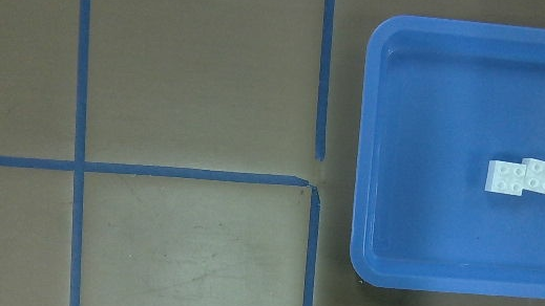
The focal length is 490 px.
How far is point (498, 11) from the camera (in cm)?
49.9
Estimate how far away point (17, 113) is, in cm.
48.6
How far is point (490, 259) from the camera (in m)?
0.52
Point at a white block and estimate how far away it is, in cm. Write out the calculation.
Location: (505, 179)
Edges: (488, 175), (524, 180)
Apparent size = √((524 − 488)² + (180 − 175)²) = 36 px
Physical size ≈ 3.7 cm
Depth = focal length × physical size / apparent size = 490 × 3.7 / 36 = 50.4 cm
